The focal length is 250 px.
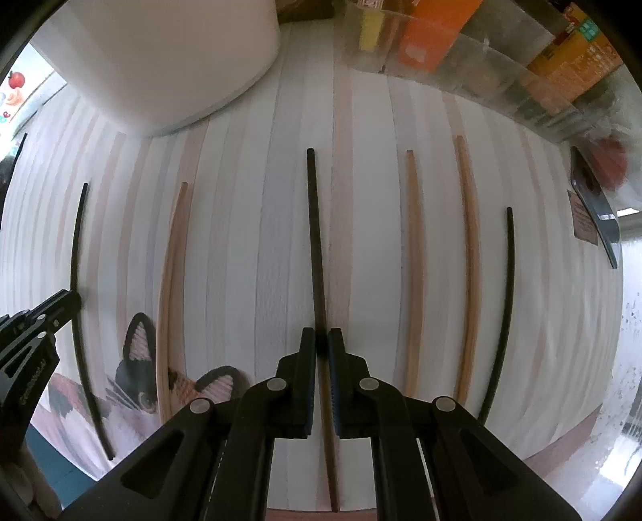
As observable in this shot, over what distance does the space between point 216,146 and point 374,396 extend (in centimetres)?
14.7

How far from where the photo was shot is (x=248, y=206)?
0.400ft

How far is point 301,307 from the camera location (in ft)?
0.402

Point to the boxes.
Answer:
(562, 52)

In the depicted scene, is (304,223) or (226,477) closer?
(226,477)

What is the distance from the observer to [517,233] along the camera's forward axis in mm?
124

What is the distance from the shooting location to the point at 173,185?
0.399ft

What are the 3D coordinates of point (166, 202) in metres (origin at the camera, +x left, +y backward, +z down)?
(0.094, -0.122, -0.042)

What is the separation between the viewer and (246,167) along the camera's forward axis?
0.122m

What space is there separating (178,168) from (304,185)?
8.0cm

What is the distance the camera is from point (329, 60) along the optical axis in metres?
0.123

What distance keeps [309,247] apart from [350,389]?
2.75 inches

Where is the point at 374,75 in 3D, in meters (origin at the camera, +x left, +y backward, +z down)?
(-0.033, -0.124, -0.132)

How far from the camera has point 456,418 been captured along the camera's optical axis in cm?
6.2

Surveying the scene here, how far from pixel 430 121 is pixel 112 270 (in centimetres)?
22.8

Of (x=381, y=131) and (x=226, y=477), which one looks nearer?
(x=226, y=477)

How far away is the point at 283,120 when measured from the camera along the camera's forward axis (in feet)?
0.403
